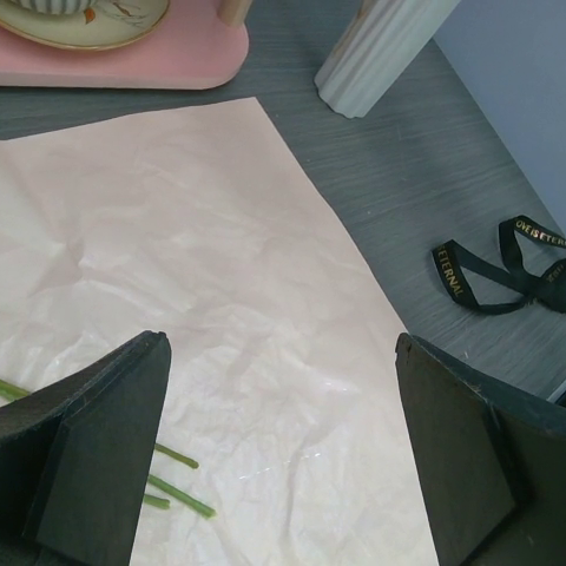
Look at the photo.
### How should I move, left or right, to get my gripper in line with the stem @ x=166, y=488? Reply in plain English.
With the gripper as reference, the stem @ x=166, y=488 sits to the left.

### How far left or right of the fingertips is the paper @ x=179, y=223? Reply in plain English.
The arm's lateral step to align the jaws with the paper is 3.7 in to the left.

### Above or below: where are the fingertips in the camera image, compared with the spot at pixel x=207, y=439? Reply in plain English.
The fingertips appear above the spot at pixel x=207, y=439 in the camera image.

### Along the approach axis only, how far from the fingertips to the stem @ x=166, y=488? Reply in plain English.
The axial distance from the jaws to the stem @ x=166, y=488 is 0.6 in.

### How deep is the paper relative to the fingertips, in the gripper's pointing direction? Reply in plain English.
For the fingertips to be even with the paper, the arm must advance 8.8 in.

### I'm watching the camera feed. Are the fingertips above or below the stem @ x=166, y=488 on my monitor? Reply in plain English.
The fingertips appear above the stem @ x=166, y=488 in the picture.

